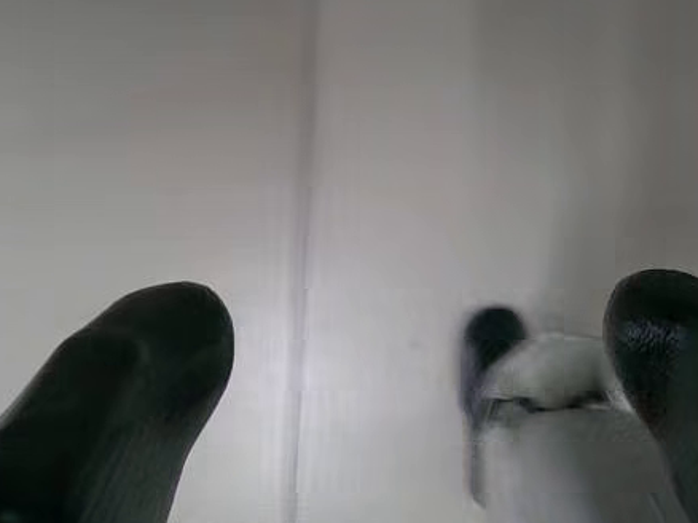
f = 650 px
Operator: What depth does the camera see the spot at <490, 267> at in cm? Round it. Digits only.
Robot: 62
Operator: distance the spot at <367, 265> and the spot at <298, 511>
[cm] Round it. Digits only.
Robot: 25
Operator: Range to the spot at <367, 265> in cm? Round it. Digits only.
Robot: 63
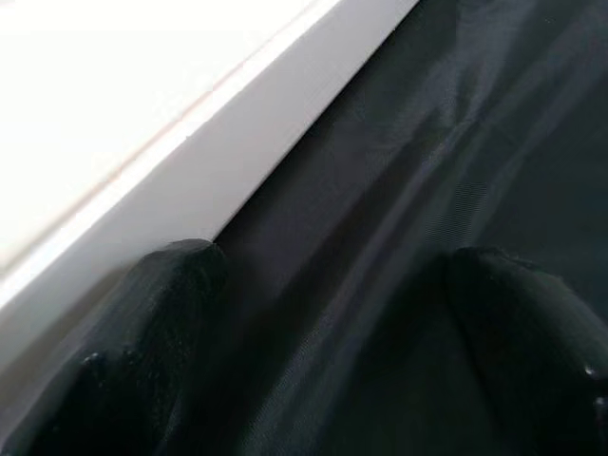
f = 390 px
Operator: What depth does the camera see the spot at <197, 247> at in cm? Round it. Digits only.
Robot: 8
Operator: distance the spot at <119, 230> and the spot at <596, 45>
[cm] Round it. Digits only.
Robot: 18
Operator: Range to the spot at <596, 45> in cm? Round it. Digits only.
Robot: 15
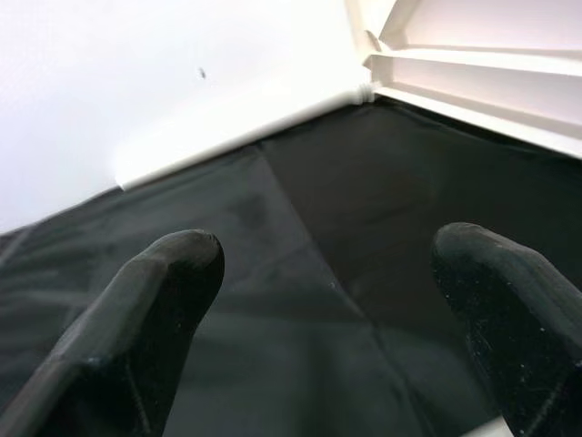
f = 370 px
Operator: What depth does the camera see the spot at <326, 18> at in cm? Round it. Digits only.
Robot: 57
Operator: distance the spot at <280, 319> and the spot at <348, 326>
[cm] Round it. Digits only.
Robot: 5
Operator: Range to the spot at <348, 326> in cm? Round it. Digits only.
Robot: 22
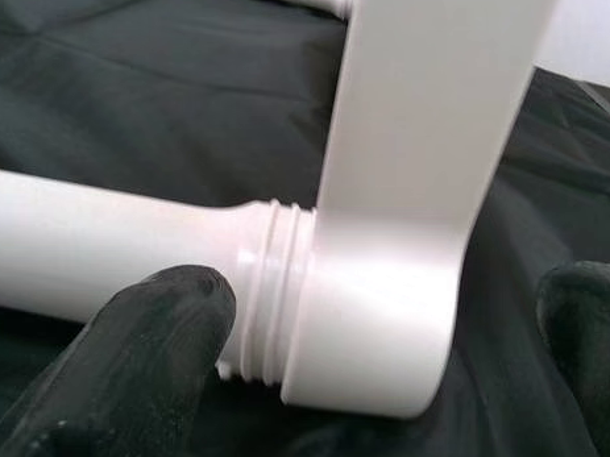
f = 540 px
Operator: What depth does the camera see the spot at <173, 221> at in cm? Round it. Digits only.
Robot: 13
Operator: distance the spot at <386, 455> and the spot at <173, 221>
[cm] Round it. Digits only.
Robot: 8
Operator: Range to the spot at <386, 455> in cm? Round it. Digits only.
Robot: 13
